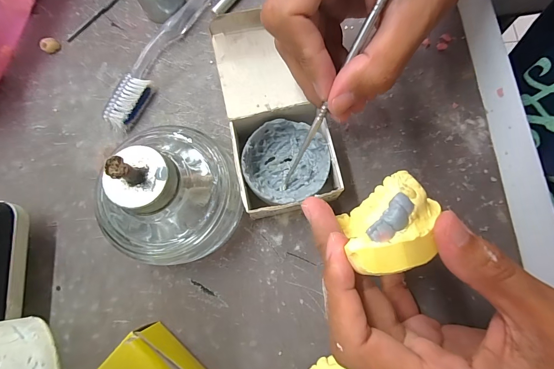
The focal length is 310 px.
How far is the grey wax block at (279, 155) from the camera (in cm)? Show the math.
Edge pixels: (240, 163), (331, 163)
True size ≈ 5.5 cm
Size in the image = 331 - 240 = 91 px
Distance = focal length · true size / size in the image = 310 · 5.5 / 91 = 18.7 cm
